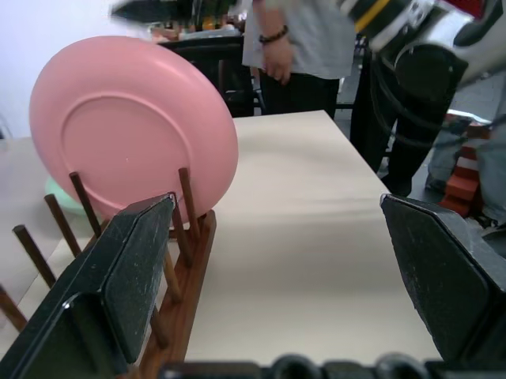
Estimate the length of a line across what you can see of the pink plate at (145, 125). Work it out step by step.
Real span ~ 18.4 cm
Endpoints: (31, 128), (233, 124)
Span in pixels = sqrt((233 - 31)**2 + (128 - 124)**2) = 202 px
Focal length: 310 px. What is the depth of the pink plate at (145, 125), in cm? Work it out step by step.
Depth = focal length * real span / span in pixels = 310 * 18.4 / 202 = 28.2 cm
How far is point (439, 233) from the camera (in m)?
0.074
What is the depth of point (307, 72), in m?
0.912
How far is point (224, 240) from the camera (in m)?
0.358
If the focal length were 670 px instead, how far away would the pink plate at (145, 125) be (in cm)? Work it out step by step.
Depth = focal length * real span / span in pixels = 670 * 18.4 / 202 = 61.0 cm
